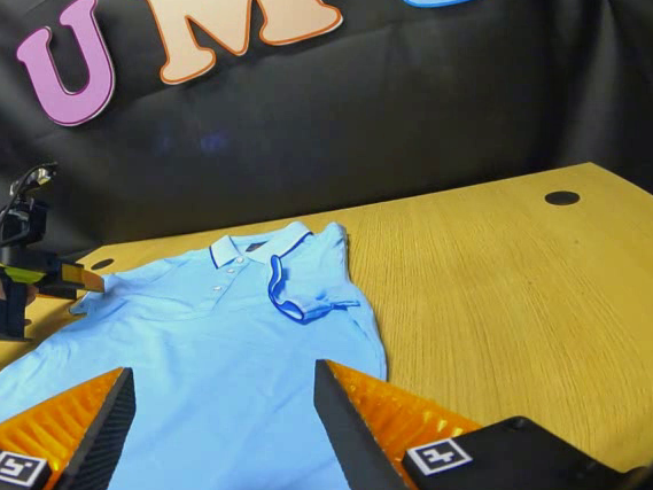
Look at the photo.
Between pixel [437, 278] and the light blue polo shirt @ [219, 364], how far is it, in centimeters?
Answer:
23.3 centimeters
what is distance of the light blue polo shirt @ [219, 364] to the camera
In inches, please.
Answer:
11.9 inches
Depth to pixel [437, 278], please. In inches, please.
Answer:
14.6 inches
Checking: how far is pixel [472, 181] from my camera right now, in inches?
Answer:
25.1 inches
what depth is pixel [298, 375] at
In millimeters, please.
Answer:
275 millimeters
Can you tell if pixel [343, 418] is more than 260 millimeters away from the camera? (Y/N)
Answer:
N
